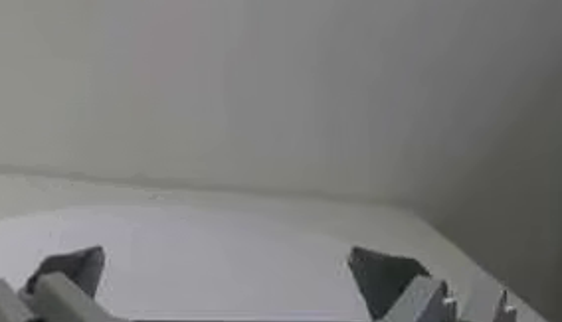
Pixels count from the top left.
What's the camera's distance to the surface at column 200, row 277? 0.441m.
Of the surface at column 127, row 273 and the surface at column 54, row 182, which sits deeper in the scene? The surface at column 54, row 182.
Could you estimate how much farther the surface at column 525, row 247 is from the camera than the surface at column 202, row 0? 0.142m.
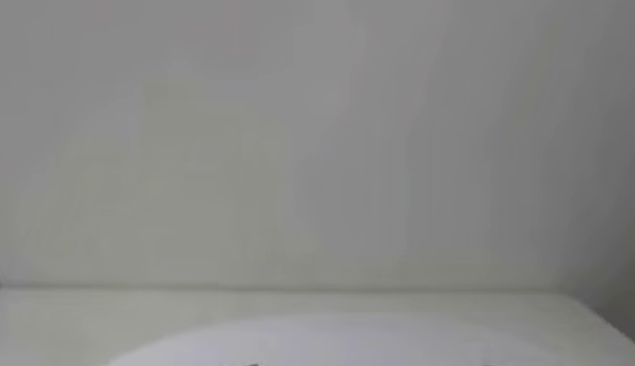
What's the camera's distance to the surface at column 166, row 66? 0.624m.
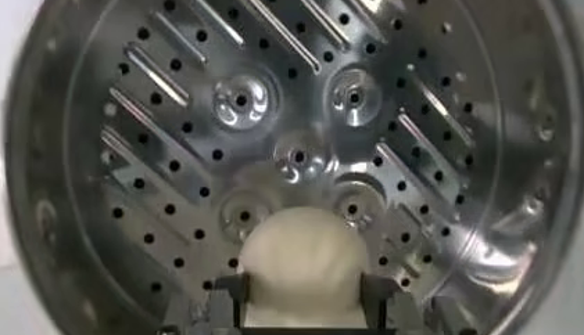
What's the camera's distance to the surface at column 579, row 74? 0.240m.
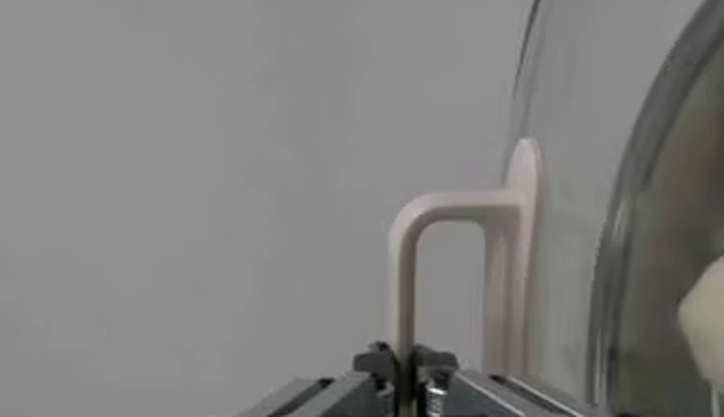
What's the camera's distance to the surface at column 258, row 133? 0.547m.
